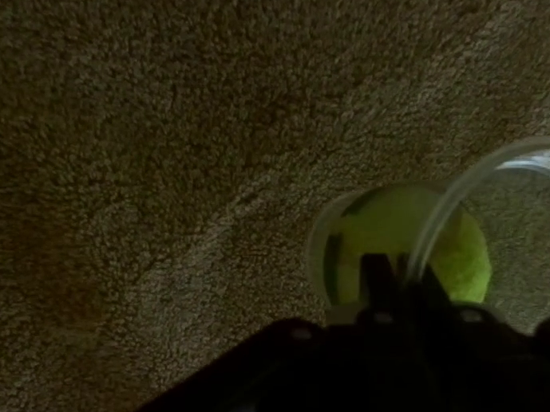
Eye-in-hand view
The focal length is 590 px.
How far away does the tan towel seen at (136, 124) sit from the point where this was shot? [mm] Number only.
243
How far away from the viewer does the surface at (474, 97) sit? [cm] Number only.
29.7
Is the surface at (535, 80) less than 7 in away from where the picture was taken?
no
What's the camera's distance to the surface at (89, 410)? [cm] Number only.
27.8
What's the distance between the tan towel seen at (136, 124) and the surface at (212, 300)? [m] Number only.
0.093
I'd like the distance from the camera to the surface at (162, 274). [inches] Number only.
10.6
